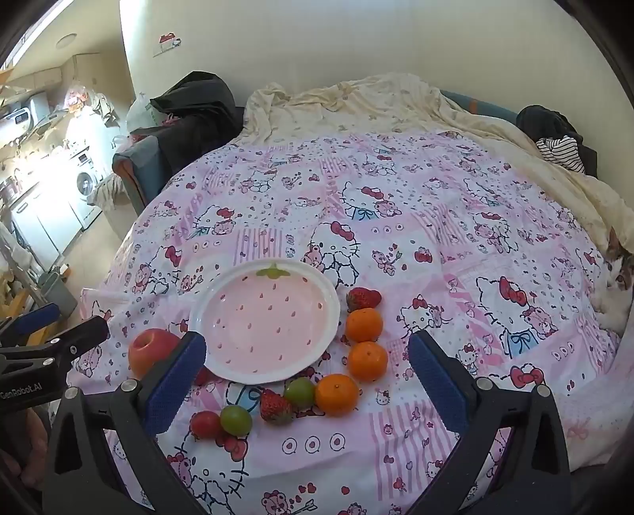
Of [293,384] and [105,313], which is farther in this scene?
[105,313]

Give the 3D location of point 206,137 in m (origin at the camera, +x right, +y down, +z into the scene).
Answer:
(-0.489, -0.611, 0.996)

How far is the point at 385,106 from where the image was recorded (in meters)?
1.132

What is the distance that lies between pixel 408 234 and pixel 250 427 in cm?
35.7

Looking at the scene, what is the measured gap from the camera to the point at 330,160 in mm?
644

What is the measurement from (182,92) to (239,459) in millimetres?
1500

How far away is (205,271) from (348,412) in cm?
29.7

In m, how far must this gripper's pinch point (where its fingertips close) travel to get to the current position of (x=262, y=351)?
0.182

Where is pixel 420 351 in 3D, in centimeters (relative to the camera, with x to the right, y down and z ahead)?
(4.8, 3.7, 9.1)

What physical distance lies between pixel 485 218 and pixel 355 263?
300mm

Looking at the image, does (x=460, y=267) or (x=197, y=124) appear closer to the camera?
(x=460, y=267)

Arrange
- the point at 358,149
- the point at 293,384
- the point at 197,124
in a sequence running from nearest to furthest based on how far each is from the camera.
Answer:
1. the point at 293,384
2. the point at 358,149
3. the point at 197,124

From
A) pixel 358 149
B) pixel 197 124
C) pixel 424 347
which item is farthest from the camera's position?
pixel 197 124

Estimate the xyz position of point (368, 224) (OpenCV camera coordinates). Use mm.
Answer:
(107, -69, 417)

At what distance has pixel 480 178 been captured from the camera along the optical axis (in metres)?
0.515

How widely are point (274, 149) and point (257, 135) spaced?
1.001 ft

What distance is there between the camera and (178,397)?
7.4cm

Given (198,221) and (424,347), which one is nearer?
(424,347)

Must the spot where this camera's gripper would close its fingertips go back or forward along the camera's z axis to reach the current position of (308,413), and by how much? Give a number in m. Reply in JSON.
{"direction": "forward", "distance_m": 0.083}

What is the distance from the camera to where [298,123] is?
44.80 inches

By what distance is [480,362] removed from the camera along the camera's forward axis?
209mm

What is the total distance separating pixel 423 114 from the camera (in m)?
1.032

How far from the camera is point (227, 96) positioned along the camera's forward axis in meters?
1.075

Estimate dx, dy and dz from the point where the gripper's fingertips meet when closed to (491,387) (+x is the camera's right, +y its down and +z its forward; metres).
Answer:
(0.061, 0.005, -0.073)

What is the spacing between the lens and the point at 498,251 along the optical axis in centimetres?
31.6

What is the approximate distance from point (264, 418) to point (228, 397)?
2.07 inches

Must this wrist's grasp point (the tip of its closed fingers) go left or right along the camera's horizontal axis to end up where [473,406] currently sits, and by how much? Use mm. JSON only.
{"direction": "right", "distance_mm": 50}
